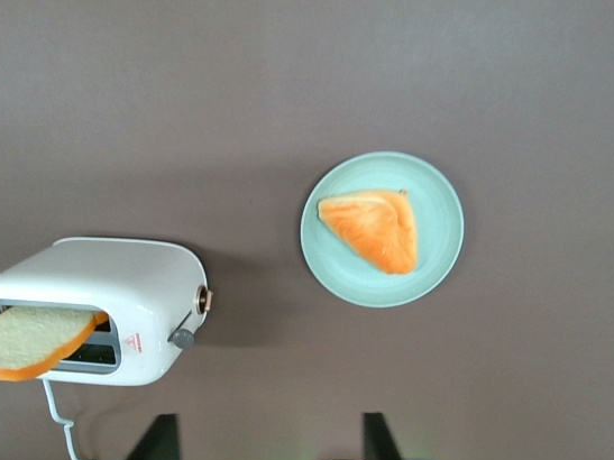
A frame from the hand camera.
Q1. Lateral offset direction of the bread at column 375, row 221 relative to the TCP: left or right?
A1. right

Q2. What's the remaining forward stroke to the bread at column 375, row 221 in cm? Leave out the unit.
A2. 37.5

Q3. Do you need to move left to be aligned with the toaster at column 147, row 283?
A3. yes

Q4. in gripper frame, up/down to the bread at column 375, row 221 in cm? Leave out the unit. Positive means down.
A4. -6.4

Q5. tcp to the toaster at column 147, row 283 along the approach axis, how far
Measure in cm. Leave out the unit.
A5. 32.7

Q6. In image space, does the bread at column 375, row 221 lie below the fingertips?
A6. no

